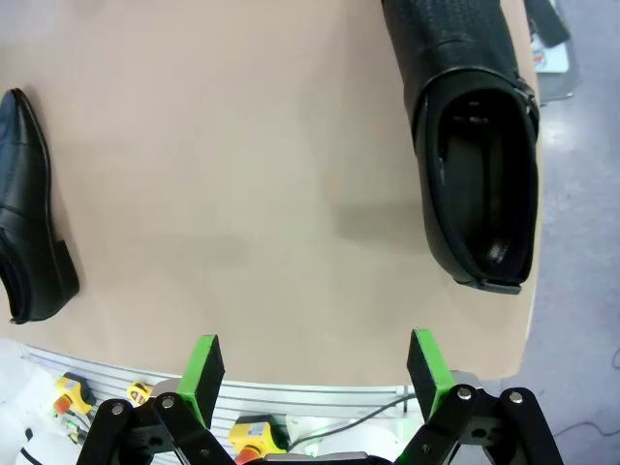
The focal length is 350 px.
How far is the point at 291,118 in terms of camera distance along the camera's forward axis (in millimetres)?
259

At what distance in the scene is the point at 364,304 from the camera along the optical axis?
0.302 meters

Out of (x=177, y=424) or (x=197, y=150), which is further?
(x=197, y=150)

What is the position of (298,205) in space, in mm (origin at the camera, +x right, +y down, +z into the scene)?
(-10, -27, 282)

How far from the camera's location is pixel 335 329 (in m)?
0.316

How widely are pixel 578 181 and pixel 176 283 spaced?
1.319m

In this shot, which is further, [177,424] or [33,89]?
[33,89]

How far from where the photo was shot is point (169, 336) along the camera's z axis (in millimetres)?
363

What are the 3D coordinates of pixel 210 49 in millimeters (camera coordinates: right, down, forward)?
(-82, -155, 250)

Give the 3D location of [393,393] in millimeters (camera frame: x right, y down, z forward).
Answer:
(126, 235, 494)

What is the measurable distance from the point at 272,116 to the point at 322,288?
14.9 centimetres

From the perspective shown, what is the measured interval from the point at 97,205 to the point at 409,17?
0.334m

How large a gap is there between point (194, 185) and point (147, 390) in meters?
0.515

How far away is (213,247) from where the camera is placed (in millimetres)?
311

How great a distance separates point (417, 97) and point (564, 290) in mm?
1389

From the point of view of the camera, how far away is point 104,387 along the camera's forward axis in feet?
2.161

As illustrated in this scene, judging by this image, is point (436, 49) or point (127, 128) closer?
point (436, 49)

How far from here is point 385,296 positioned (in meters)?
0.295

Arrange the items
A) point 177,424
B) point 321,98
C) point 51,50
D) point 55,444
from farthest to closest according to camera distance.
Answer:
1. point 55,444
2. point 51,50
3. point 321,98
4. point 177,424

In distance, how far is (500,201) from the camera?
19.2 cm

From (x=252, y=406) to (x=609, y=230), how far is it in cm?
139.8

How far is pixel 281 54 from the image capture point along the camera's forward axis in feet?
0.797

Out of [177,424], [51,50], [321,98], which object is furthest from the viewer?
[51,50]
